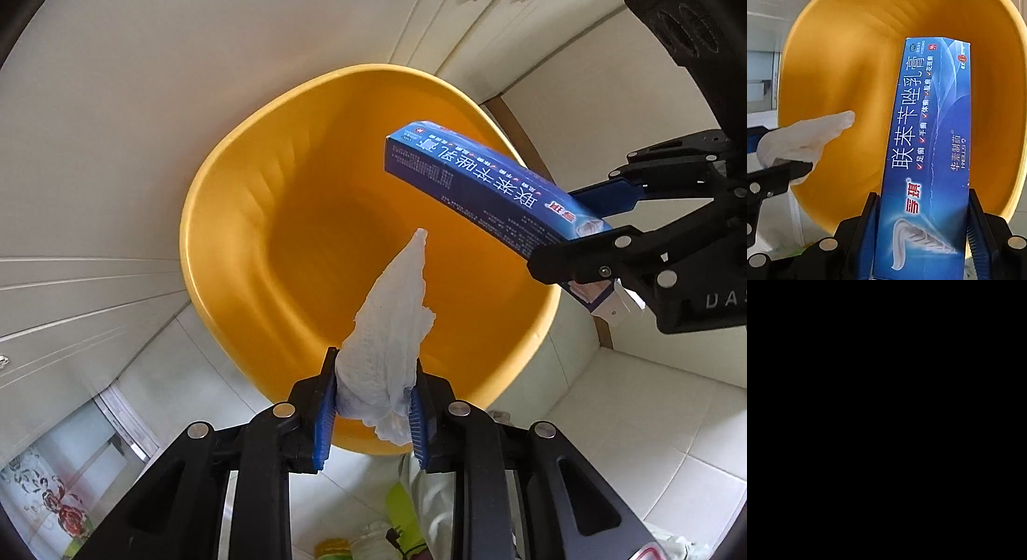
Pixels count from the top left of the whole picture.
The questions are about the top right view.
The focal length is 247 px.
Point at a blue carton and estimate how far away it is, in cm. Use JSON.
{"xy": [925, 152], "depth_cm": 10.9}
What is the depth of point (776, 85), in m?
0.821
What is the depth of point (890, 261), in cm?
9.5
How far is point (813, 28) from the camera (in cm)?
18.8
